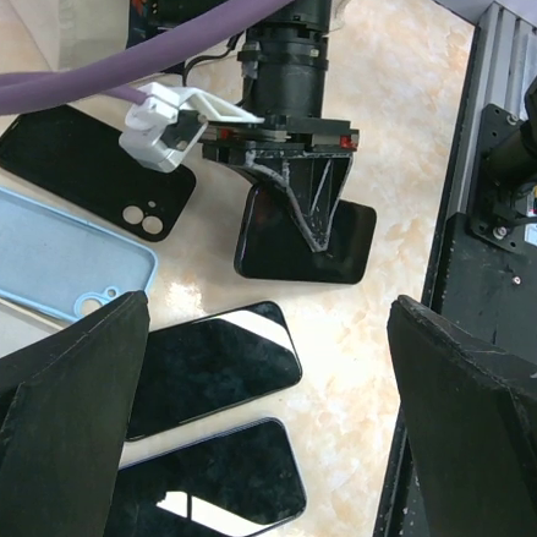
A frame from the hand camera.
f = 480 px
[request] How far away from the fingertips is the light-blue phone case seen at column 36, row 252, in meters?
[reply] 0.266 m
